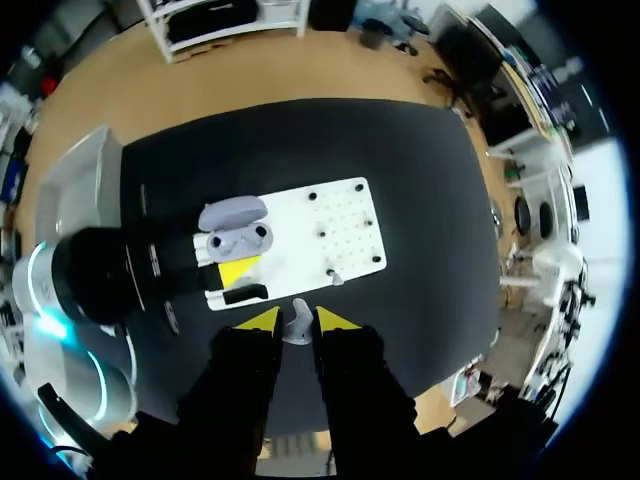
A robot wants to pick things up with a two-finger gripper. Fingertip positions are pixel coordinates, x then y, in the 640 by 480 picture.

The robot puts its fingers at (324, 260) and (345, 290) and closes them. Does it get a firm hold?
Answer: Yes

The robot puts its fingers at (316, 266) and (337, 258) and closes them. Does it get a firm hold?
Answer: No

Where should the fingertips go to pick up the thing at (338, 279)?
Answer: [[321, 280], [342, 271]]

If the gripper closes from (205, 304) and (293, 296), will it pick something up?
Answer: No

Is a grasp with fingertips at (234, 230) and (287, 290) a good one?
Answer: No

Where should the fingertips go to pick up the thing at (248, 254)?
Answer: [[199, 212], [251, 276]]

